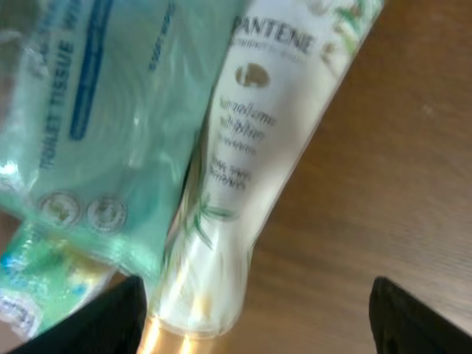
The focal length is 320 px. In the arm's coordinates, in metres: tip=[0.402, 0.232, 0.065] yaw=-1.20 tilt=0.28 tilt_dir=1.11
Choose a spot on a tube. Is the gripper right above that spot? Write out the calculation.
Tube: pixel (299, 37)
Going straight down, the gripper lands at: (282, 214)
Error right in the image ≈ 0.009 m
Error up in the image ≈ 0.076 m
Image right, in the arm's axes = (cos(yaw), sin(yaw)) = (cos(-1.20), sin(-1.20)) = (0.362, -0.932)
Image up, in the arm's axes = (-sin(yaw), cos(yaw)) = (0.932, 0.362)
Move = error right × image right + error up × image up = 0.009 × (0.362, -0.932) + 0.076 × (0.932, 0.362) = (0.074, 0.019) m
New position = tip + move = (0.402, 0.232) + (0.074, 0.019) = (0.476, 0.251) m
Distance to move = √(0.074² + 0.019²) = 0.076 m
Lined up (within 0.02 m)? 0.076 ≥ 0.02, so no
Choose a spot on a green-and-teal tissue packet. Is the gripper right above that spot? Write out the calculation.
Green-and-teal tissue packet: pixel (93, 134)
Going straight down, the gripper lands at: (282, 214)
Error right in the image ≈ -0.059 m
Error up in the image ≈ 0.045 m
Image right, in the arm's axes = (cos(yaw), sin(yaw)) = (cos(-1.20), sin(-1.20)) = (0.362, -0.932)
Image up, in the arm's axes = (-sin(yaw), cos(yaw)) = (0.932, 0.362)
Move = error right × image right + error up × image up = -0.059 × (0.362, -0.932) + 0.045 × (0.932, 0.362) = (0.021, 0.071) m
New position = tip + move = (0.402, 0.232) + (0.021, 0.071) = (0.423, 0.303) m
Distance to move = √(0.021² + 0.071²) = 0.074 m
Lined up (within 0.02 m)? 0.074 ≥ 0.02, so no
